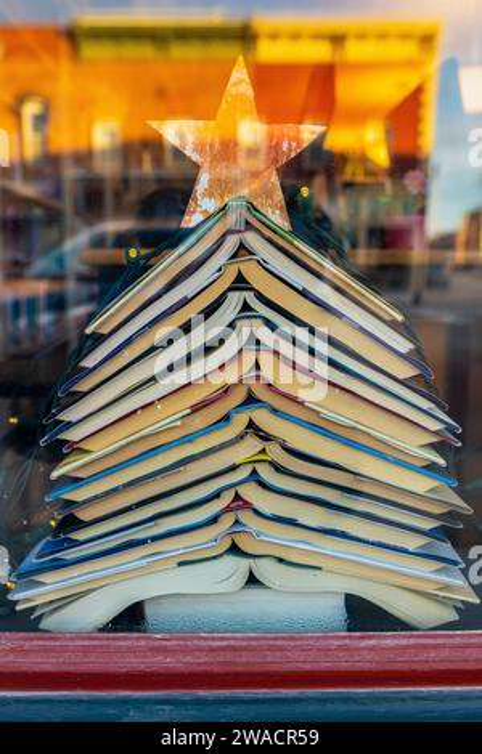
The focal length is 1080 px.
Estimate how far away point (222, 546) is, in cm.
80.3
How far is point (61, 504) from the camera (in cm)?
82.6
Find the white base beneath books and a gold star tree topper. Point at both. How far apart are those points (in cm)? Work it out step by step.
White base beneath books: at (246, 612), depth ≈ 80.6 cm
Gold star tree topper: at (236, 153), depth ≈ 81.9 cm
Offset in the image plane ≈ 34.6 cm
Depth offset = 81.9 − 80.6 = 1.3 cm
Distance = √(offset in the image plane² + depth offset²) = √(34.6² + 1.3²) = 34.6 cm
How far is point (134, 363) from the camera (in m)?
0.796
